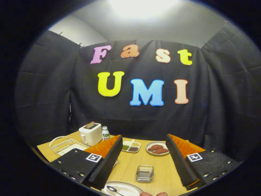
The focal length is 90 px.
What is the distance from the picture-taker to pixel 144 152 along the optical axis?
54.0cm

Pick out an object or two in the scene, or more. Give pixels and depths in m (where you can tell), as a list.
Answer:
- small clear mesh basket (145, 173)
- white wire dish rack (64, 145)
- spoon (113, 190)
- white toaster (90, 134): 0.558 m
- white plate (126, 189)
- small bottle (105, 133): 0.590 m

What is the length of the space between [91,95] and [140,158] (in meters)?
0.872

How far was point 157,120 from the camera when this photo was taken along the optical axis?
870 millimetres

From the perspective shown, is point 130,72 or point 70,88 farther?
point 70,88

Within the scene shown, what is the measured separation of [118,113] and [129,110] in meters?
0.122

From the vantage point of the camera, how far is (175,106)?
0.845m

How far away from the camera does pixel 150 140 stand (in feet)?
2.868

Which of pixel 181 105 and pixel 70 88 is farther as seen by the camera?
pixel 70 88

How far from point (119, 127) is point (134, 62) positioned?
0.829 m

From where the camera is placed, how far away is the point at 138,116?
89.7 cm

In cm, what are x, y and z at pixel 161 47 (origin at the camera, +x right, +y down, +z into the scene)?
(34.4, -72.8, 88.3)

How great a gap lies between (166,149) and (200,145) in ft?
2.003

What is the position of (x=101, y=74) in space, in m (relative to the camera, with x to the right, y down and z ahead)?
(-0.340, -0.304, 0.959)

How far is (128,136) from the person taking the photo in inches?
35.69

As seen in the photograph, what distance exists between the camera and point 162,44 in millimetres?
883

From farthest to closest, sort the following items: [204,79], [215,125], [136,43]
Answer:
[136,43]
[204,79]
[215,125]

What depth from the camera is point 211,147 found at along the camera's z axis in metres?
0.495
